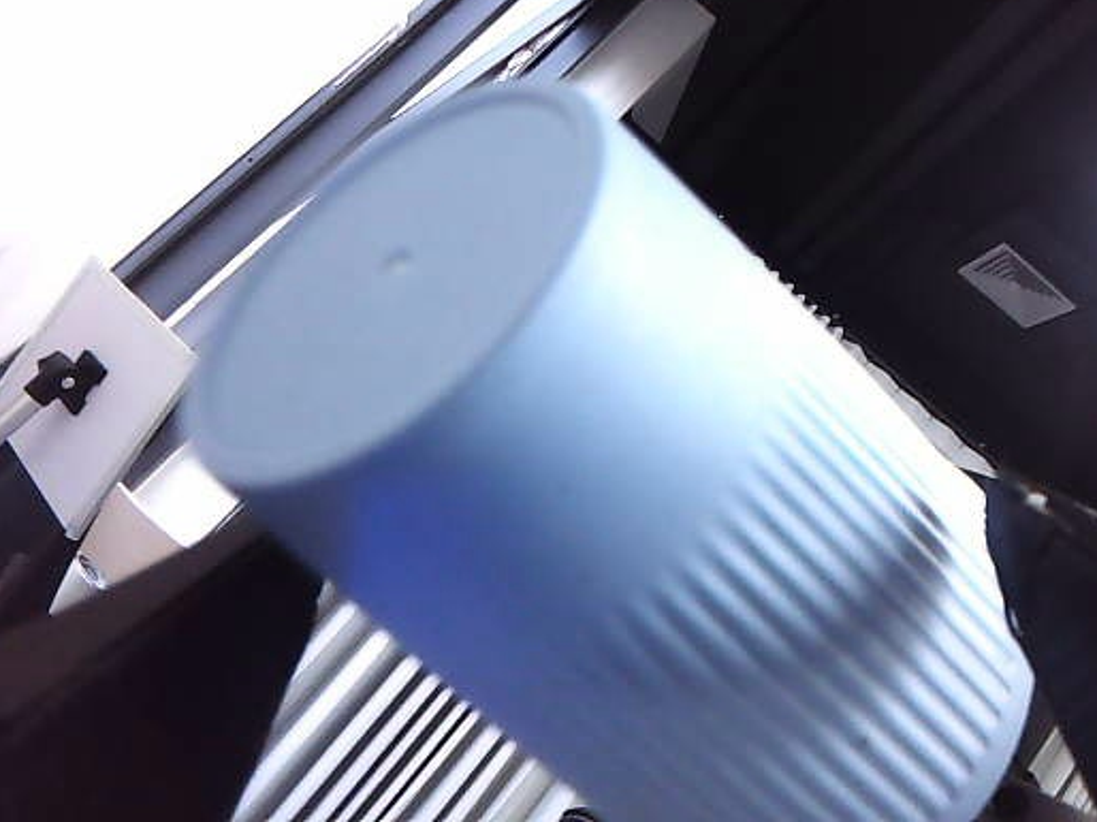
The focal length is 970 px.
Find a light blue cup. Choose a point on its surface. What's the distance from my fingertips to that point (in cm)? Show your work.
Where the fingertips would meet: at (659, 506), depth ≈ 13.3 cm
Light blue cup: at (509, 389), depth ≈ 9.4 cm
Forward = object depth - fingertip depth = 9.4 - 13.3 = -3.9 cm
Right of the fingertips ≈ -1.5 cm
Down from the fingertips ≈ -1.9 cm
Straight-line distance = √(forward² + right² + down²) = √((-3.9)² + (-1.5)² + (-1.9)²) = 4.6 cm
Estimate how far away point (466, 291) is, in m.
0.10
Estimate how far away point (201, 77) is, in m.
1.29
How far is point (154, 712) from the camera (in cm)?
8.9
